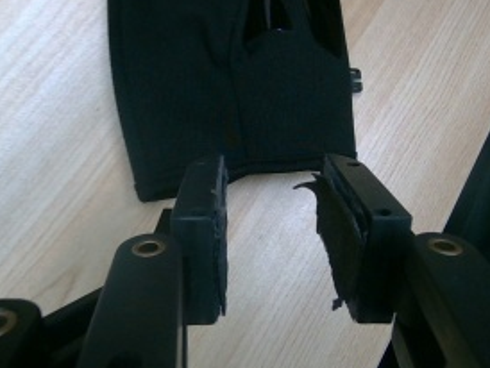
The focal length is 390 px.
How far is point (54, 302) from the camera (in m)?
0.138
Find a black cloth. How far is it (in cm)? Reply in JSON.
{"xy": [229, 59], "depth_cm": 15.1}
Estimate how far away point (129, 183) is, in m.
0.150
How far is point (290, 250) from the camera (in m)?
0.162
